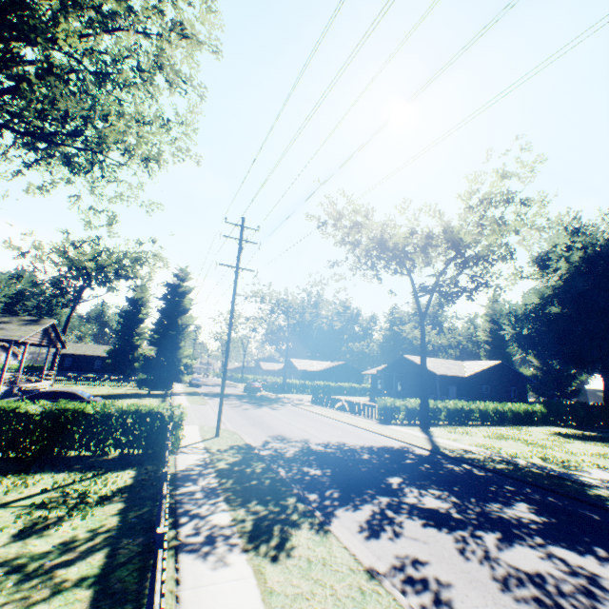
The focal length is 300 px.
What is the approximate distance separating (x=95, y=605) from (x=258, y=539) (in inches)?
108

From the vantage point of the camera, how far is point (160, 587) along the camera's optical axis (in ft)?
10.4

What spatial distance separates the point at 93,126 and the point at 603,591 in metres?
23.3

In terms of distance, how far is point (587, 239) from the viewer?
32625 millimetres

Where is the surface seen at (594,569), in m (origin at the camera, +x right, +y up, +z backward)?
(5.69, -5.20, -5.98)

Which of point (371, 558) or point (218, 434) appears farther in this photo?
point (218, 434)

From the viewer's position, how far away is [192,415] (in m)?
21.5

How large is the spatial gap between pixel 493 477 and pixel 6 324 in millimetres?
33496

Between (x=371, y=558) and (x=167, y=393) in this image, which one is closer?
(x=371, y=558)

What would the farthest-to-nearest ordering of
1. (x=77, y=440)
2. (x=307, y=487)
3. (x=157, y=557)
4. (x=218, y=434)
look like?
(x=218, y=434) → (x=77, y=440) → (x=307, y=487) → (x=157, y=557)

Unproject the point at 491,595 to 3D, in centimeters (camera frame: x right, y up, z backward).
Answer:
(310, -482, -505)

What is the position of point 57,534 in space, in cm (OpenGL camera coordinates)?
(-483, -449, -595)

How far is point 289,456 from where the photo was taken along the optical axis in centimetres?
1277

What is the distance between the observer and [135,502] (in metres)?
7.52

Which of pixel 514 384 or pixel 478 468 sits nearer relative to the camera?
pixel 478 468

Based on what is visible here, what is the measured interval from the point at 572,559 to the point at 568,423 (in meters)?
35.4

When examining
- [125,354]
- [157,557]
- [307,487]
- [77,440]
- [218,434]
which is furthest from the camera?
[125,354]

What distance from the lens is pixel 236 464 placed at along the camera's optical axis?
10.8 m

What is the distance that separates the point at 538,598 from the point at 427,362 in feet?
115

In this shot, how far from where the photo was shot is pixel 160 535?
3.83 m

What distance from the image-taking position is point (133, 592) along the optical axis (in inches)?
180

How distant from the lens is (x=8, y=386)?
2247 centimetres

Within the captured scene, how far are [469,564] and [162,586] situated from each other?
5.86m
